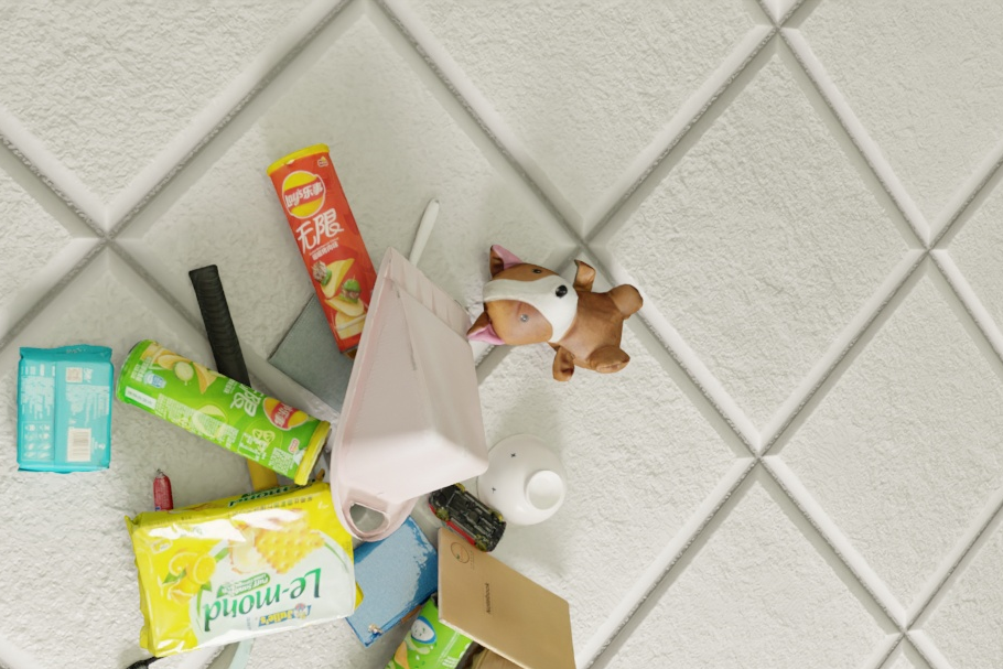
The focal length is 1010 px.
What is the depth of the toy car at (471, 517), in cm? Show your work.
Edge pixels: (434, 490), (499, 541)
Actual size ≈ 9.9 cm
Size in the image = √((499 - 434)² + (541 - 490)²) = 83 px
Distance = focal length × actual size / size in the image = 1010 × 9.9 / 83 = 120.5 cm
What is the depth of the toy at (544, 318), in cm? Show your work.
Edge pixels: (478, 316), (630, 358)
Actual size ≈ 18.4 cm
Size in the image = √((630 - 478)² + (358 - 316)²) = 158 px
Distance = focal length × actual size / size in the image = 1010 × 18.4 / 158 = 117.6 cm
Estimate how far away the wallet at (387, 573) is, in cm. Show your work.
Edge pixels: (347, 620), (437, 553)
Actual size ≈ 13.1 cm
Size in the image = √((437 - 347)² + (620 - 553)²) = 112 px
Distance = focal length × actual size / size in the image = 1010 × 13.1 / 112 = 118.1 cm
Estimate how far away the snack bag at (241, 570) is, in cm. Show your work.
Edge pixels: (138, 585), (352, 546)
Actual size ≈ 23.1 cm
Size in the image = √((352 - 138)² + (585 - 546)²) = 218 px
Distance = focal length × actual size / size in the image = 1010 × 23.1 / 218 = 107.0 cm
